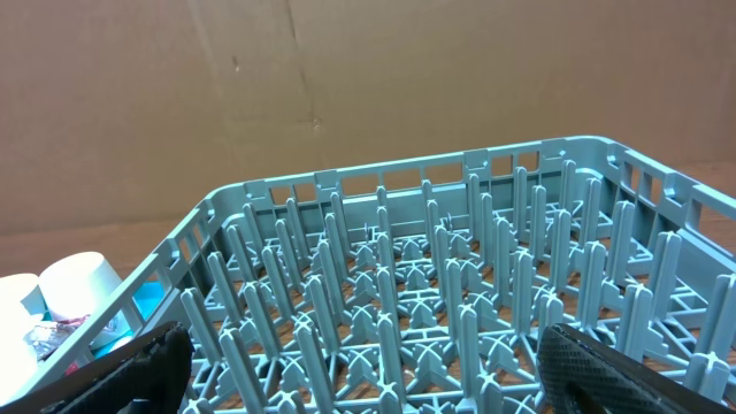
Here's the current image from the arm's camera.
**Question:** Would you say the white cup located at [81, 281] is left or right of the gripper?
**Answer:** left

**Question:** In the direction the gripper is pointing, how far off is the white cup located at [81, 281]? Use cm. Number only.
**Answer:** 23.2

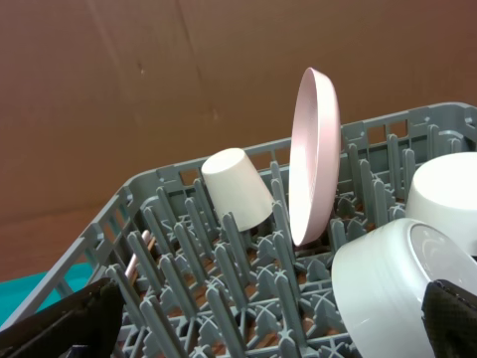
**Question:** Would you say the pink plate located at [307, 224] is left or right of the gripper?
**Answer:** right

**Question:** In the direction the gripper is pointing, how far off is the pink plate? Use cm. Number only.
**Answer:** 16.6

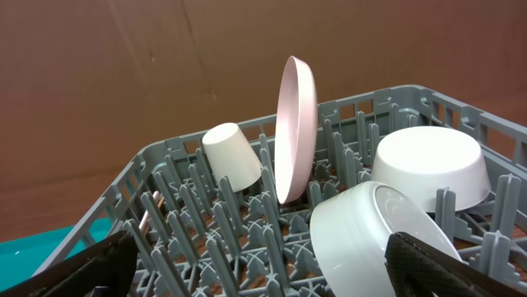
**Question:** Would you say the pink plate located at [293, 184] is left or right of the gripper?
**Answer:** right

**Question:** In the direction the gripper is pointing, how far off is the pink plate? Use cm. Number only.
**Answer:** 16.4

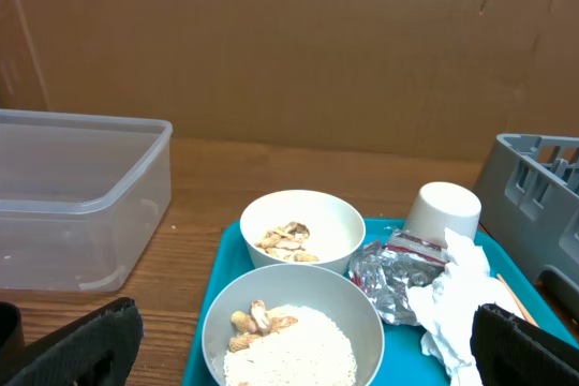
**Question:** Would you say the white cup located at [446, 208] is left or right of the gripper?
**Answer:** right

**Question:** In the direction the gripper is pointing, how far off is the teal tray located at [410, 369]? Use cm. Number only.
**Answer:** 10.5

